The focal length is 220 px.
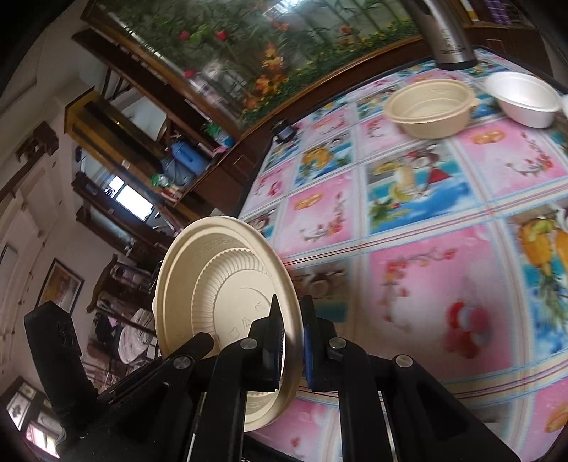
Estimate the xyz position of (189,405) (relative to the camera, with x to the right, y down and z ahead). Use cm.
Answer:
(-3.2, 5.1, 5.0)

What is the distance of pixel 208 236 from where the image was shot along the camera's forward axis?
164 millimetres

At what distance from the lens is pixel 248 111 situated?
1293 mm

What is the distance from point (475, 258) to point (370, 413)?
16.1 cm

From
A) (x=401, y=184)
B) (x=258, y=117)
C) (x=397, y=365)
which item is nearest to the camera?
(x=397, y=365)

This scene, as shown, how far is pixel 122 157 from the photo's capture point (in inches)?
61.03

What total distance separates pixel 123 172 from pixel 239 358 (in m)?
2.528

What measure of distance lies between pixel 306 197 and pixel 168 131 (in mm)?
2045

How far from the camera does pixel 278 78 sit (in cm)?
106.1

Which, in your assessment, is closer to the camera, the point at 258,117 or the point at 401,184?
the point at 401,184

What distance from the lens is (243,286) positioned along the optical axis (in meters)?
0.171

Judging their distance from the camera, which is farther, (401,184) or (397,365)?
(401,184)

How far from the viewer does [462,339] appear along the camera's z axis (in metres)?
0.109

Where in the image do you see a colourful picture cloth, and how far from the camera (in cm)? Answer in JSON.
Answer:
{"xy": [426, 248], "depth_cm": 17.0}

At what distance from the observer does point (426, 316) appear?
0.140m

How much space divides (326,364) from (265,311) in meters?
0.091

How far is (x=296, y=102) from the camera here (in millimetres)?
1133

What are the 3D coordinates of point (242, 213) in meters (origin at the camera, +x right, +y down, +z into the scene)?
(-0.108, -0.072, 0.495)

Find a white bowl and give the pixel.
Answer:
(525, 98)

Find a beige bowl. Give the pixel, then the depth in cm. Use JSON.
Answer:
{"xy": [429, 106], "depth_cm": 24.8}
